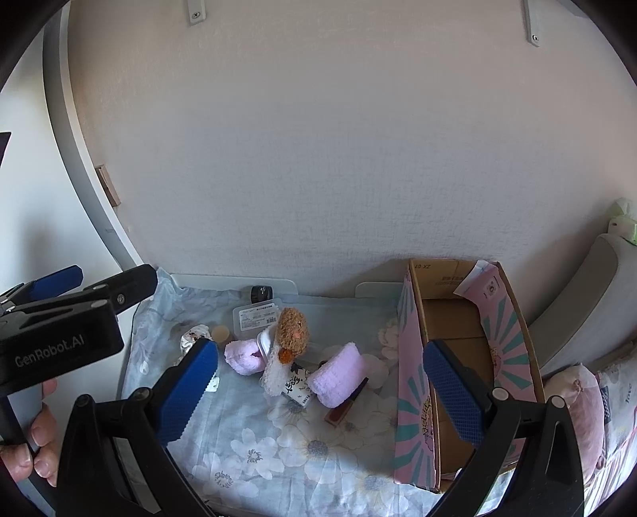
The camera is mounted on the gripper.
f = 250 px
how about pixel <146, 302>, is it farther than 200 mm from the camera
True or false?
true
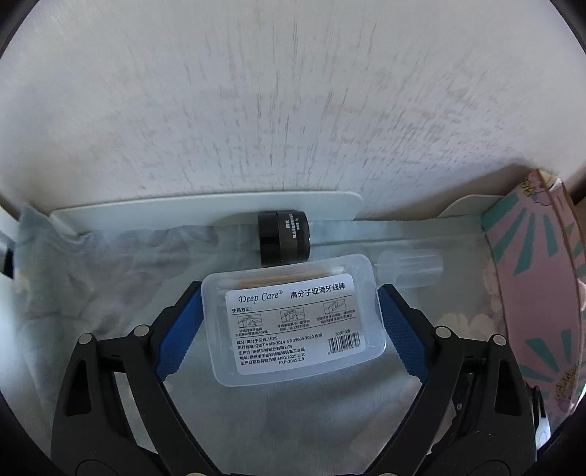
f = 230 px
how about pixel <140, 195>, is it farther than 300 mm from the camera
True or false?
false
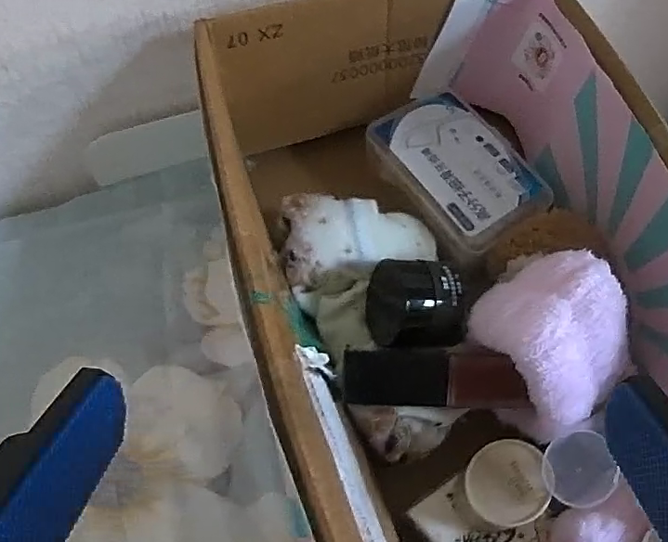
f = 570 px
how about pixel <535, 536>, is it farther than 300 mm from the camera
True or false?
false
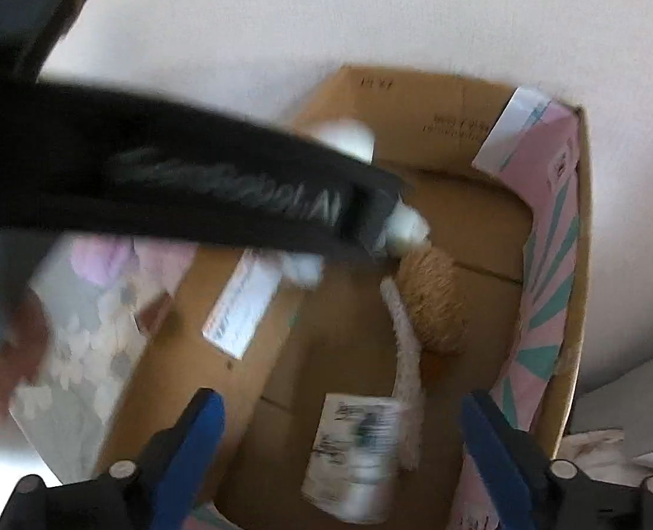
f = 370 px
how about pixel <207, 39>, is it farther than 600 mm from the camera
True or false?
false
